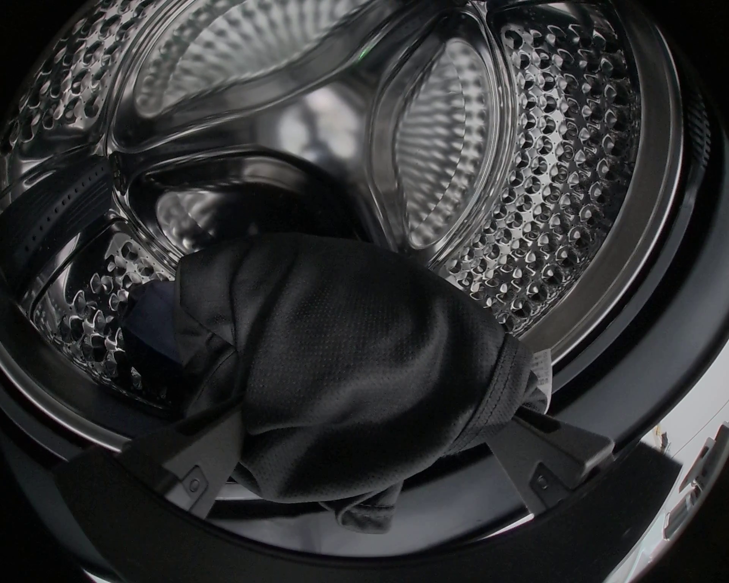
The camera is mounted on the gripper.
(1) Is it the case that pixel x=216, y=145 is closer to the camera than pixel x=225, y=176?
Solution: yes
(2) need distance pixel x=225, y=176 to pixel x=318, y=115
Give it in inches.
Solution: about 4 inches
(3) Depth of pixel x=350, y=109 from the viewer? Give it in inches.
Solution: about 5 inches
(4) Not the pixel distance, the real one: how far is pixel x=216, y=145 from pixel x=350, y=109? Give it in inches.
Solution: about 5 inches
